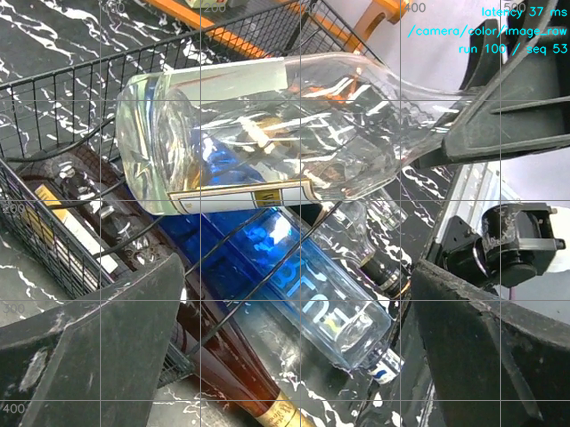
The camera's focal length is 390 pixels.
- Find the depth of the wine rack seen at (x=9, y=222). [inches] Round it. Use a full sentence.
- The wine rack seen at (x=9, y=222) lies at roughly 13 inches from the camera.
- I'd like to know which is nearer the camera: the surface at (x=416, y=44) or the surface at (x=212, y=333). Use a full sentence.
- The surface at (x=416, y=44) and the surface at (x=212, y=333) differ in depth, and the closer of them is the surface at (x=212, y=333).
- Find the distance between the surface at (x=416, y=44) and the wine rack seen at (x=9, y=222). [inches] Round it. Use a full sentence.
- The straight-line distance between the surface at (x=416, y=44) and the wine rack seen at (x=9, y=222) is 25 inches.
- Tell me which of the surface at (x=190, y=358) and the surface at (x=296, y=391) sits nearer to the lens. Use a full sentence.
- Weighing the surface at (x=190, y=358) against the surface at (x=296, y=391) for camera distance, the nearer is the surface at (x=190, y=358).
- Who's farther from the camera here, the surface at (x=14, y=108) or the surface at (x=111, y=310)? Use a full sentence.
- Between the surface at (x=14, y=108) and the surface at (x=111, y=310), the object deeper in the scene is the surface at (x=14, y=108).
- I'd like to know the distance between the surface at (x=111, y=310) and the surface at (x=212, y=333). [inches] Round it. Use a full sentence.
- distance from the surface at (x=111, y=310) to the surface at (x=212, y=333) is roughly 7 inches
